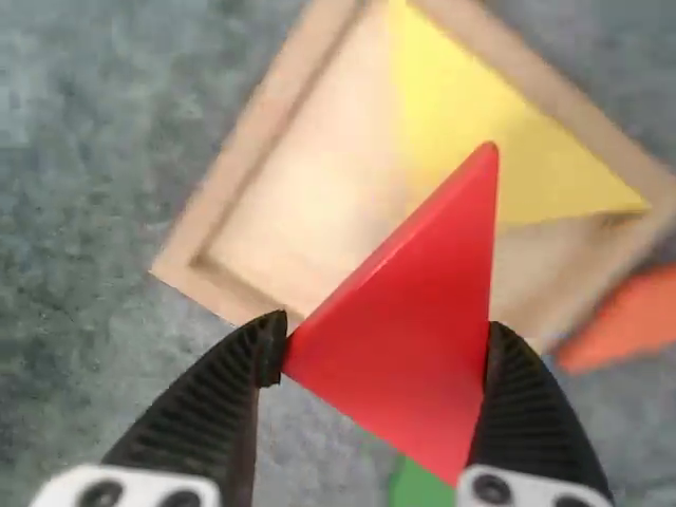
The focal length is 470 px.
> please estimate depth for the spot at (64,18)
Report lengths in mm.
145 millimetres
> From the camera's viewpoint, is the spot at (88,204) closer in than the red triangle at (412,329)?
No
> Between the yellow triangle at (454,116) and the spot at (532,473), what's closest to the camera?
The spot at (532,473)
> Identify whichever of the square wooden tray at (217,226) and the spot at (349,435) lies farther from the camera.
The spot at (349,435)
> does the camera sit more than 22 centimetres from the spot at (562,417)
No
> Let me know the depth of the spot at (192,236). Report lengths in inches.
6.2 inches
